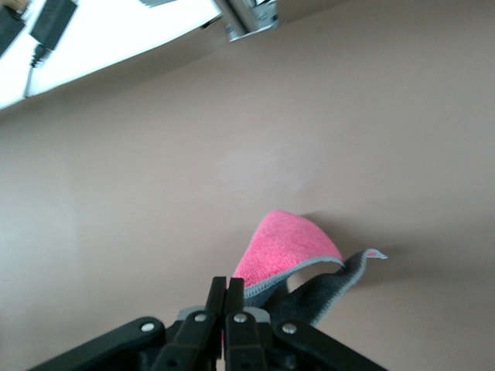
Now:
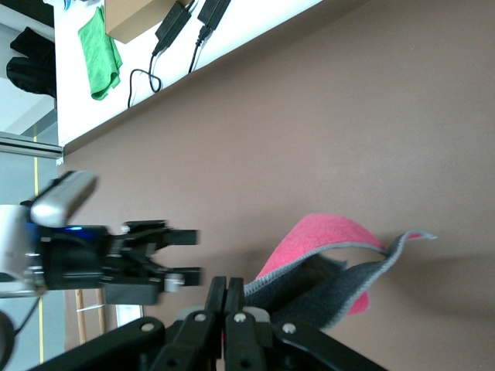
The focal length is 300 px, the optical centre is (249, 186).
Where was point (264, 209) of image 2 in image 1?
[107, 265]
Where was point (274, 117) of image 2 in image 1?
[116, 166]
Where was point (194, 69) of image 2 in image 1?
[31, 94]
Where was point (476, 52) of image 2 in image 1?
[293, 129]
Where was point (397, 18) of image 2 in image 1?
[232, 81]
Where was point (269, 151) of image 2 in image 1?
[111, 202]
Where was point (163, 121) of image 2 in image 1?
out of view
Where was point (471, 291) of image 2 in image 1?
hidden
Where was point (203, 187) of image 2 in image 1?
[43, 235]
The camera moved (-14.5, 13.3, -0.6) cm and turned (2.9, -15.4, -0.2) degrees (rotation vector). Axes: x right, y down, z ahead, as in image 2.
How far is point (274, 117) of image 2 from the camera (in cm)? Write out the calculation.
In image 1: (116, 166)
Lens distortion: small
Corrected for the turn = (116, 166) rotated by (-2.9, 15.4, 0.2) degrees = (204, 182)
Disparity in x = 204 - 274 = -70 px
Pixels from centre = 204 - 249 = -45 px
Depth = (focal length * move right - pixels from centre * move ahead) / disparity = (300 * (-14.5) - (-45) * (-0.6)) / (-70) = (-4350 - 27) / (-70) = -4377 / (-70) = 62.5 cm
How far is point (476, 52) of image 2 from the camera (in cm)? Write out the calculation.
In image 1: (293, 129)
Lens distortion: small
Corrected for the turn = (293, 129) rotated by (-2.9, 15.4, 0.2) degrees = (380, 141)
Disparity in x = 380 - 476 = -96 px
Pixels from centre = 380 - 249 = 131 px
Depth = (focal length * move right - pixels from centre * move ahead) / disparity = (300 * (-14.5) - 131 * (-0.6)) / (-96) = (-4350 - (-78.6)) / (-96) = -4271.4 / (-96) = 44.5 cm
